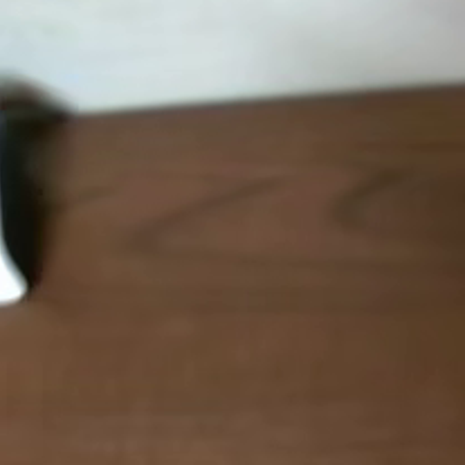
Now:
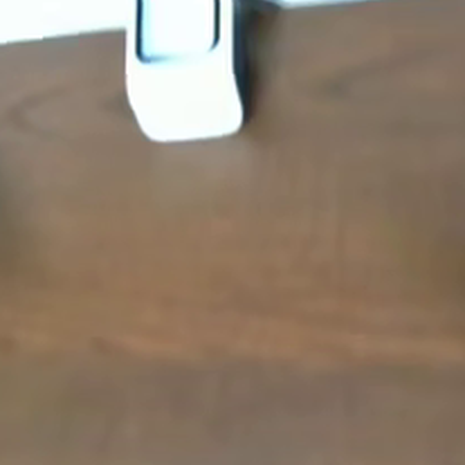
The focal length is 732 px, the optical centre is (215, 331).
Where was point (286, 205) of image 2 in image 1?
[84, 410]
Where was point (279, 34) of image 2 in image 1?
[70, 155]
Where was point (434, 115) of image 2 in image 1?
[257, 285]
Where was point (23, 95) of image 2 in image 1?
out of view
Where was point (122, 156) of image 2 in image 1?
out of view
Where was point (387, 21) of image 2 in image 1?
[198, 144]
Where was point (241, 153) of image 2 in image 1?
[27, 329]
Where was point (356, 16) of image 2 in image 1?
[161, 135]
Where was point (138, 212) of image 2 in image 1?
out of view
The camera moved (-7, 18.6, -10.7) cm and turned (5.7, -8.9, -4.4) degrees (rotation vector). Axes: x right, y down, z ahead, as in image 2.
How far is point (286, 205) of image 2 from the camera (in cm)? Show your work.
Same point in image 1: (84, 410)
Lens distortion: small
With the camera's turn undone = (84, 410) rotated by (-5.7, 8.9, 4.4) degrees = (190, 477)
Disparity in y = 477 - 205 = 272 px
Pixels from centre = 477 - 331 = 146 px
Depth = (focal length * move down - pixels from centre * move ahead) / disparity = (732 * 18.6 - 146 * (-10.7)) / 272 = (13615.2 - (-1562.2)) / 272 = 15177.4 / 272 = 55.8 cm
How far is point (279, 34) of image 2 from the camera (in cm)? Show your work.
Same point in image 1: (70, 155)
Lens distortion: small
With the camera's turn undone = (70, 155) rotated by (-5.7, 8.9, 4.4) degrees = (198, 227)
Disparity in y = 227 - 34 = 193 px
Pixels from centre = 227 - 331 = -104 px
Depth = (focal length * move down - pixels from centre * move ahead) / disparity = (732 * 18.6 - (-104) * (-10.7)) / 193 = (13615.2 - 1112.8) / 193 = 12502.4 / 193 = 64.8 cm
